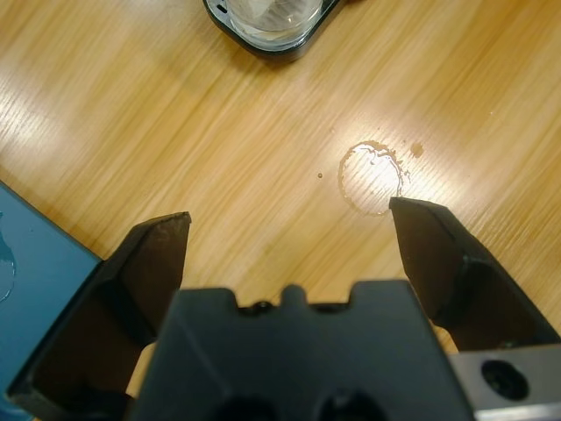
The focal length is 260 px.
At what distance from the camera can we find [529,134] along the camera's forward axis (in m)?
0.212

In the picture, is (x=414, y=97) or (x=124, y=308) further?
(x=414, y=97)

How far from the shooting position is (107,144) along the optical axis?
203 millimetres

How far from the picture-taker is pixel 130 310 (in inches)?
3.05

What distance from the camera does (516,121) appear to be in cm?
21.1

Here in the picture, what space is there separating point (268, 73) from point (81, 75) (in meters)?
0.146

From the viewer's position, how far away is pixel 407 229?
0.107 m

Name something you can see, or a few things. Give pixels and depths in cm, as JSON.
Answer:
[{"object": "dark drip tray", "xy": [249, 46], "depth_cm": 17.9}]

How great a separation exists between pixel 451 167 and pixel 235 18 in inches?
7.55

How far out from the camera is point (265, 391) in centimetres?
4.0

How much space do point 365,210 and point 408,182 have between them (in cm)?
4.1

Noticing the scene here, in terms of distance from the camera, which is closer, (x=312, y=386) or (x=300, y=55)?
(x=312, y=386)

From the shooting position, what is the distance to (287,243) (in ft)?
0.697

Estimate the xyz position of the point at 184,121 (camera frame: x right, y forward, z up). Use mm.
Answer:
(-80, 203, 83)

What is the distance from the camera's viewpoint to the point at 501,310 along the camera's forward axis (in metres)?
0.066

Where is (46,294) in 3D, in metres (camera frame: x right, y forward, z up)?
(-0.194, 0.207, -0.054)

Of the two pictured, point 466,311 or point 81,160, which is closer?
point 466,311
